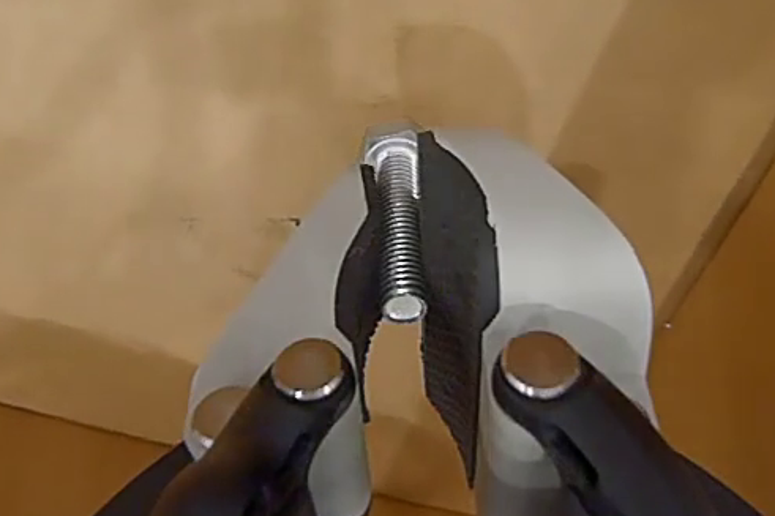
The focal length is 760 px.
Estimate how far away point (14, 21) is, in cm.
13.4
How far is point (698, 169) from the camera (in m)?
0.155
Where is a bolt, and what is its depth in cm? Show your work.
Pixel: (387, 150)
Opposite edges: (389, 130), (399, 323)
Span in pixels = √((399 − 389)² + (323 − 130)²) = 193 px
Real span ≈ 3.2 cm
Distance = focal length × real span / span in pixels = 760 × 3.2 / 193 = 12.6 cm
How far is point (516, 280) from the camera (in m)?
0.098
